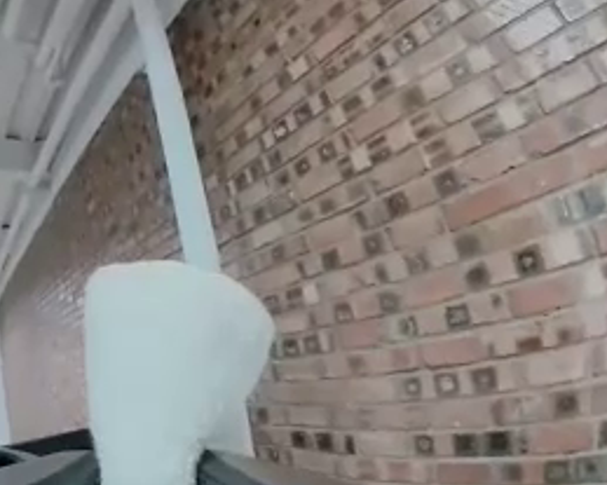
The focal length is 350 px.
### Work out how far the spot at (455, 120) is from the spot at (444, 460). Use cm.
66.5 centimeters.

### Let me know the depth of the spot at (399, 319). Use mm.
773 millimeters.

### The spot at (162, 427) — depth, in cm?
8.7 centimeters.

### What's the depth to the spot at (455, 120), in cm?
72.9 centimeters.

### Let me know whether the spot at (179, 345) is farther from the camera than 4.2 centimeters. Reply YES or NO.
YES.

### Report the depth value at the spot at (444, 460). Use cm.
68.6 centimeters.

